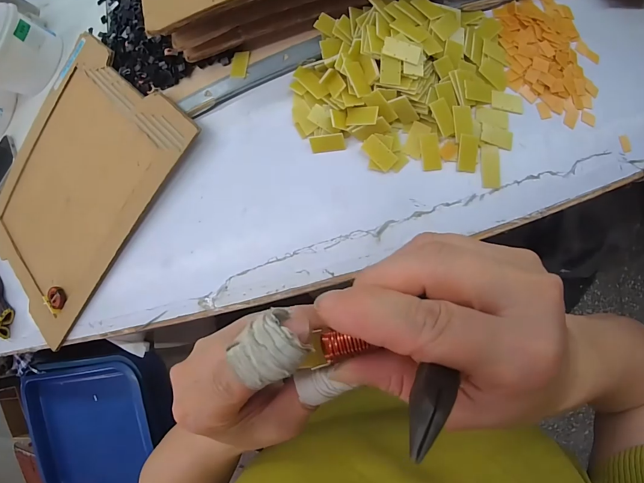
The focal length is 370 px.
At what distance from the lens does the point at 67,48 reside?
0.38 meters

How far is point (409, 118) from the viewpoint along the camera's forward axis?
279 millimetres

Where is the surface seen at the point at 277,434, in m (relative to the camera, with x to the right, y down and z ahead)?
(-0.018, 0.094, 0.162)

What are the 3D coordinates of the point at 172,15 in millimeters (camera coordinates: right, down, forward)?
(-109, -179, 233)

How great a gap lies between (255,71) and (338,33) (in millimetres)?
87

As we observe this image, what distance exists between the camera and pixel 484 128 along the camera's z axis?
267 millimetres

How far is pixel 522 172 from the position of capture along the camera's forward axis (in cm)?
26.3

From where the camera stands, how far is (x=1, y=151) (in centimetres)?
39.8

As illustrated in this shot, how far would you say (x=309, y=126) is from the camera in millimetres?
294

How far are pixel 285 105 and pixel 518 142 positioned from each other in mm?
202

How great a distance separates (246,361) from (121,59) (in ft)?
1.24

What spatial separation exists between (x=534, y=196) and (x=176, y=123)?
0.32 metres

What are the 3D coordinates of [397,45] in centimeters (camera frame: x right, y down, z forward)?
(6.3, -14.4, 24.5)

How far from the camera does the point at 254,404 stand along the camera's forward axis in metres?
0.16

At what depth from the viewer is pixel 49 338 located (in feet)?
1.21

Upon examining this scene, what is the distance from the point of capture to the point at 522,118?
0.858ft
